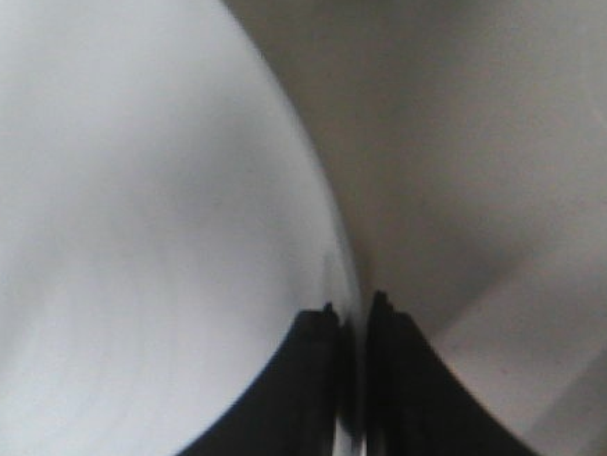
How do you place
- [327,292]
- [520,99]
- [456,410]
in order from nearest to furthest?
[456,410]
[520,99]
[327,292]

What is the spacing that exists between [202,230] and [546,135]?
6.6 cm

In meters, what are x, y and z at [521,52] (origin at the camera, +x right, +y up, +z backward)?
(0.035, 0.028, -0.107)

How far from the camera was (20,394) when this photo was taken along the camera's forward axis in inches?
6.09

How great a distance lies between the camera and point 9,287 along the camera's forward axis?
14.8 centimetres

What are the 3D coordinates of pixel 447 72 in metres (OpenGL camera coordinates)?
(0.024, 0.026, -0.111)

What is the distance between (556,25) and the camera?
104 millimetres

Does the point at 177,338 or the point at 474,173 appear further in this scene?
the point at 177,338

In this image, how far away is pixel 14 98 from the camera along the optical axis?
0.135 metres

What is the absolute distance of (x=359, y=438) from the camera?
12.4cm

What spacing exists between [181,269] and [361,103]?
50 millimetres

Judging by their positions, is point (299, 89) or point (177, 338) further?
point (177, 338)

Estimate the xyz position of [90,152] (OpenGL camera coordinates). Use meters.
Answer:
(-0.041, 0.015, -0.135)

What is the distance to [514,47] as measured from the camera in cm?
10.7

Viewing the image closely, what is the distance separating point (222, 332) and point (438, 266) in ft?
0.151

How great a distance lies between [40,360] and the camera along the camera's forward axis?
0.151 m

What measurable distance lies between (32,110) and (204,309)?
0.050 metres

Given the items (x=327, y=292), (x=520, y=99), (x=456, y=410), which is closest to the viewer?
(x=456, y=410)

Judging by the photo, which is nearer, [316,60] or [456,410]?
[456,410]

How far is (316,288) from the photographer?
13.1cm

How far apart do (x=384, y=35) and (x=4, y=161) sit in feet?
0.260

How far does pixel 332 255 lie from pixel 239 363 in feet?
0.102

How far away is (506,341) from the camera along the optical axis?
123 millimetres
